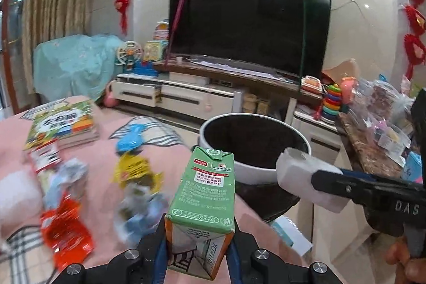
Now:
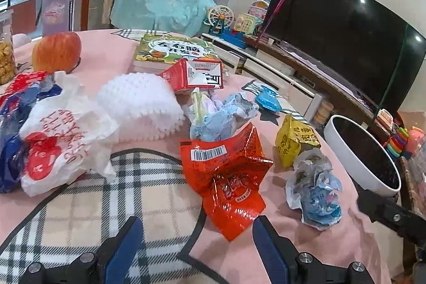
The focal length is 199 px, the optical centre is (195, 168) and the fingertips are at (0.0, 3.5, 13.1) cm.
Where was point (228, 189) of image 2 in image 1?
[65, 242]
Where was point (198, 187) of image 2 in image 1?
[50, 245]
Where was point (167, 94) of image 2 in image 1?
[24, 185]
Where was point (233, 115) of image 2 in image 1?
[60, 185]
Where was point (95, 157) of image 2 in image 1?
out of view
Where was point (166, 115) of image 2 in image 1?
[31, 198]
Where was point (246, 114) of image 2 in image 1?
[72, 179]
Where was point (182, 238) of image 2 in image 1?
[45, 280]
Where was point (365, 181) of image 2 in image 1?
[246, 177]
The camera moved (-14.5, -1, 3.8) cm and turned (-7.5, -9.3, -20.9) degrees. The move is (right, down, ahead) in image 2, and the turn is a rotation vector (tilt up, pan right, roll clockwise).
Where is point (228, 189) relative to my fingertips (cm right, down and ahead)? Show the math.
Match in image 1: (65, 242)
Lens distortion: too large to triangulate
Depth by eye ≈ 14.1 cm
Right of the camera = (x − centre x) × depth ÷ focal length = (228 − 195) × 14.1 ÷ 199 = 2.3 cm
Down from the camera = (y − centre y) × depth ÷ focal length = (189 − 168) × 14.1 ÷ 199 = 1.5 cm
Offset = (right, down, depth) − fingertips = (2.3, 1.5, 14.1) − (0.0, 3.5, 13.1) = (2.3, -2.0, 1.0) cm
Between the fingers? maybe
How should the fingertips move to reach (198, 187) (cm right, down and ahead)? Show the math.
Match in image 1: (50, 245)
Lens distortion: too large to triangulate
Depth by eye ≈ 14.8 cm
Right of the camera = (x − centre x) × depth ÷ focal length = (198 − 195) × 14.8 ÷ 199 = 0.2 cm
Down from the camera = (y − centre y) × depth ÷ focal length = (187 − 168) × 14.8 ÷ 199 = 1.4 cm
Offset = (right, down, depth) − fingertips = (0.2, 1.4, 14.8) − (0.0, 3.5, 13.1) = (0.2, -2.1, 1.7) cm
Between the fingers? no
